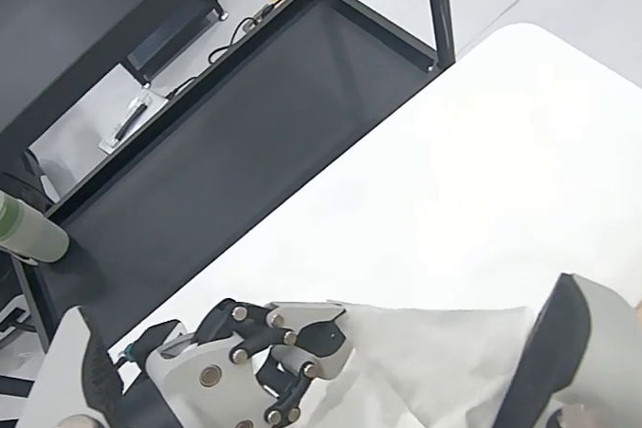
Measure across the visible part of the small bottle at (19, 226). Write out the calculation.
True size ≈ 7.4 cm
Edges: (8, 250), (30, 206)
Size in the image = √((30 - 8)² + (250 - 206)²) = 49 px
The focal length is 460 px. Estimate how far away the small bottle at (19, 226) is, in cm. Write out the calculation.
Depth = focal length · true size / size in the image = 460 · 7.4 / 49 = 69.5 cm
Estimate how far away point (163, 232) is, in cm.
73.3
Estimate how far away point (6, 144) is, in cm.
38.5
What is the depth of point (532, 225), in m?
0.359
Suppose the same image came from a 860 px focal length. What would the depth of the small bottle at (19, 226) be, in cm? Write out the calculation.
Depth = focal length · true size / size in the image = 860 · 7.4 / 49 = 129.9 cm
